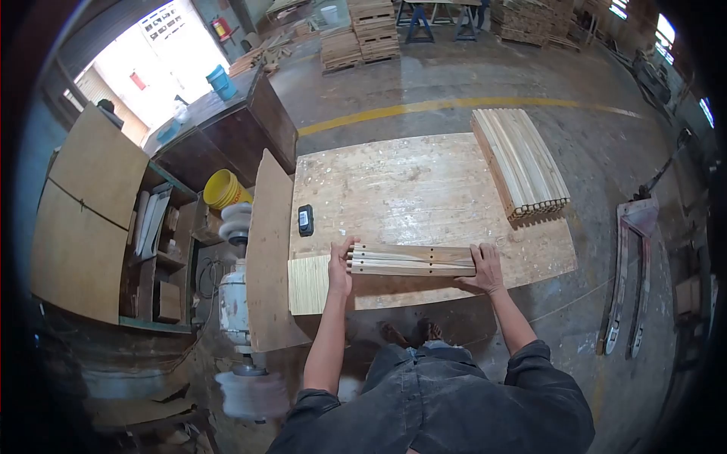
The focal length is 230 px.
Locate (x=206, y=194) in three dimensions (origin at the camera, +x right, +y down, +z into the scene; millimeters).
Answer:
(-1272, -209, 1480)

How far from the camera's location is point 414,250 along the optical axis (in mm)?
609

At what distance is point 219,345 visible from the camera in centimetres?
142.3

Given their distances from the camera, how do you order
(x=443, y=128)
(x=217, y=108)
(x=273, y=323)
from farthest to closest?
(x=443, y=128), (x=217, y=108), (x=273, y=323)

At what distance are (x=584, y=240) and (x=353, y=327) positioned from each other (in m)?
1.903

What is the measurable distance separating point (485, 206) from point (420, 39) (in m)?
3.069

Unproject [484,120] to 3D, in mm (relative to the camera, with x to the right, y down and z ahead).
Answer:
(426, -373, 735)

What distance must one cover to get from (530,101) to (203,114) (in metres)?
3.087

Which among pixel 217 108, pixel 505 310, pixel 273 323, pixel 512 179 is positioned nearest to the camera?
pixel 505 310

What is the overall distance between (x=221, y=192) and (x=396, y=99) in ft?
5.979

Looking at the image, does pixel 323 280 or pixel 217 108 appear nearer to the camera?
pixel 323 280

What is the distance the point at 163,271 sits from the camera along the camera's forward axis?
3.930ft

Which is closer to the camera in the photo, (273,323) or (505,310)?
(505,310)

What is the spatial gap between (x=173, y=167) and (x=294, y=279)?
1.607 metres

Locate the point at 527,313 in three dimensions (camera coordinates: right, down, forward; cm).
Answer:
(111.5, 65.7, 127.7)

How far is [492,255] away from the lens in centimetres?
57.7

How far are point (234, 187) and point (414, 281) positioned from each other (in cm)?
154.0

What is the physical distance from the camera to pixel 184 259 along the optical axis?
1500mm

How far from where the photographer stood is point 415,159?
806 mm

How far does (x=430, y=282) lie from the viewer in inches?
24.81

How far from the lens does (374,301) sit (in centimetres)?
64.1

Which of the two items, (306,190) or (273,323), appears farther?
(306,190)

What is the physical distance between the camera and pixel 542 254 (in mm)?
600
